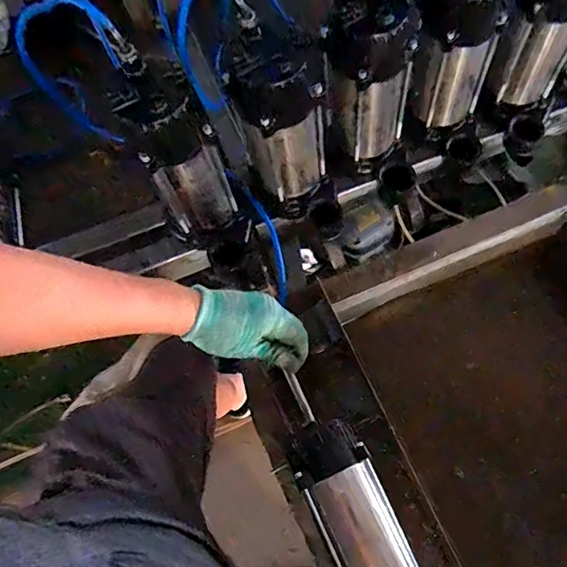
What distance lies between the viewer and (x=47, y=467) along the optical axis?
60.0cm

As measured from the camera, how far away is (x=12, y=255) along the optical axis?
1.390 ft

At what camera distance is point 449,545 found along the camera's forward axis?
49.7cm

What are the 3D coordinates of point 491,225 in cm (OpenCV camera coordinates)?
(31.1, -8.4, 69.7)

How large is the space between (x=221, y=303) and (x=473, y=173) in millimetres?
1268

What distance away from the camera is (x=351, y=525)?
19.08 inches

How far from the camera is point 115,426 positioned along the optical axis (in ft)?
2.175

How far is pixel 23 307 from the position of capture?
1.377 feet

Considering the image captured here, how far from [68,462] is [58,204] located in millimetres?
425

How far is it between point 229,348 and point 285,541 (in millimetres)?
1036

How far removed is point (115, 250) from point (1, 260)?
33.6 centimetres

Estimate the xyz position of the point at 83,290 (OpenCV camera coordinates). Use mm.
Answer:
(-167, 11, 448)

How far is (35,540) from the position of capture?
11.85 inches

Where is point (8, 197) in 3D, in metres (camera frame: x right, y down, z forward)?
(-0.373, -0.108, 0.764)

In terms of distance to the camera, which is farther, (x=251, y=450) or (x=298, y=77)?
(x=251, y=450)

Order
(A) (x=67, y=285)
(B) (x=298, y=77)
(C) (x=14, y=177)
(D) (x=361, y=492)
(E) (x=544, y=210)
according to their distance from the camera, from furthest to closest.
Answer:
(C) (x=14, y=177), (E) (x=544, y=210), (B) (x=298, y=77), (D) (x=361, y=492), (A) (x=67, y=285)

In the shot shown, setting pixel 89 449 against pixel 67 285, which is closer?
pixel 67 285

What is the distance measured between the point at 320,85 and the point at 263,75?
7.1 centimetres

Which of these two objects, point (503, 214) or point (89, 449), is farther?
point (503, 214)

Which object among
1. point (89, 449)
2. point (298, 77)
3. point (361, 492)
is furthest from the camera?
point (89, 449)

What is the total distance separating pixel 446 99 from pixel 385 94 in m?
0.119

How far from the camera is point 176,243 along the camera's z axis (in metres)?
0.725

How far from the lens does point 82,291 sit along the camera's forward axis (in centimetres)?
44.8
